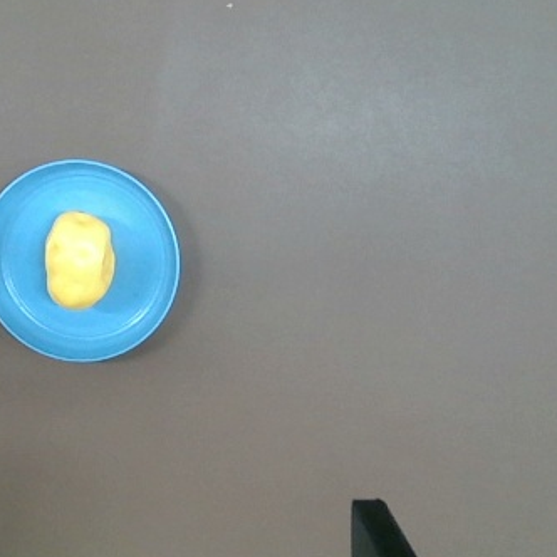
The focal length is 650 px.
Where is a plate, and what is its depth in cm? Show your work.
Position in the image: (111, 327)
Edges: (78, 160), (78, 361)
Size in the image = 361 - 160 = 201 px
Actual size ~ 20.0 cm
Distance from the camera = focal length * actual size / size in the image = 650 * 20.0 / 201 = 64.7 cm
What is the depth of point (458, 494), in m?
0.68
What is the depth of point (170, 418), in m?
0.68
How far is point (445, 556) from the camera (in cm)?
69.6
